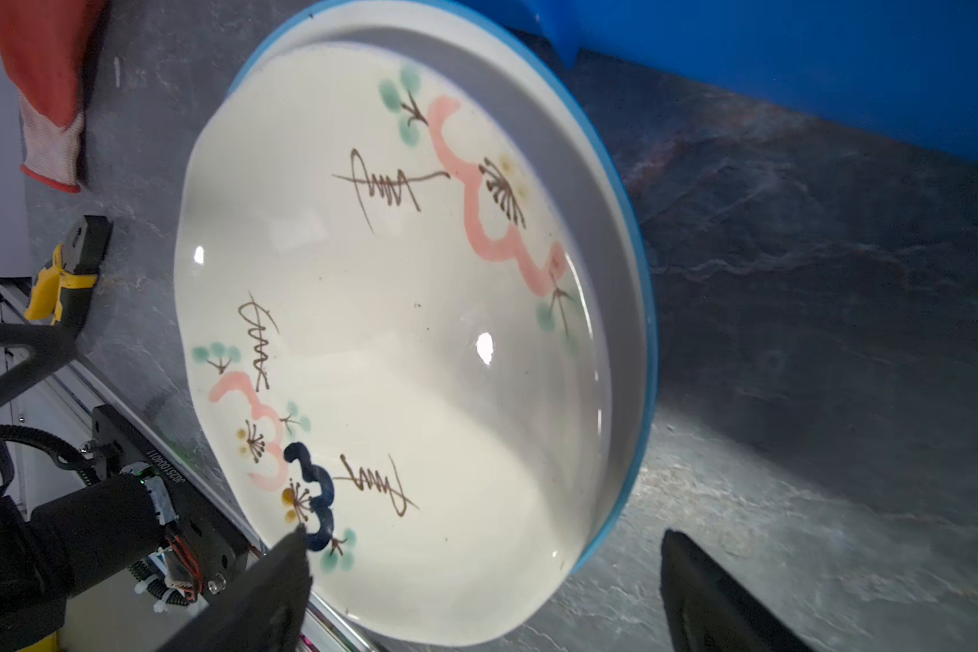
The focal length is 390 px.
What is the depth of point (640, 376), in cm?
9.9
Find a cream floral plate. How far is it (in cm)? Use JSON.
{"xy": [406, 390], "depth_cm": 14.6}
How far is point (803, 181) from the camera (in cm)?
10.8
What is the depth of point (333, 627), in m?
0.24
